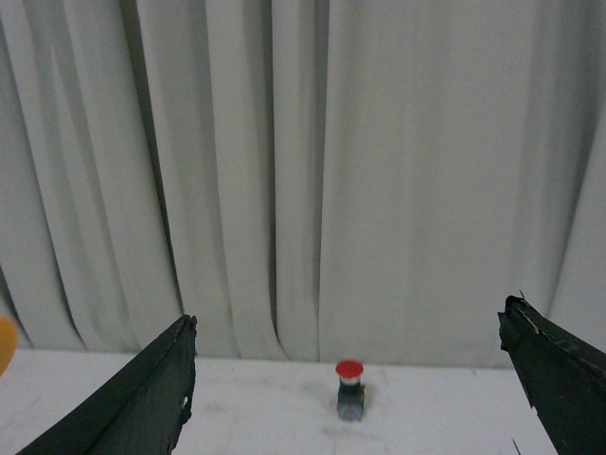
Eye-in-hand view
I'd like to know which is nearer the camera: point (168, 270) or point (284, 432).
The closer one is point (284, 432).
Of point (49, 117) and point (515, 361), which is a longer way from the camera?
Point (49, 117) is the farther one.
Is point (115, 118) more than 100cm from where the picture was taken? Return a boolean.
False
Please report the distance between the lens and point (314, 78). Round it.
Around 49cm.
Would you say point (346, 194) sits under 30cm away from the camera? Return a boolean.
False
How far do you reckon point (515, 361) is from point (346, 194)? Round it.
Approximately 45cm.
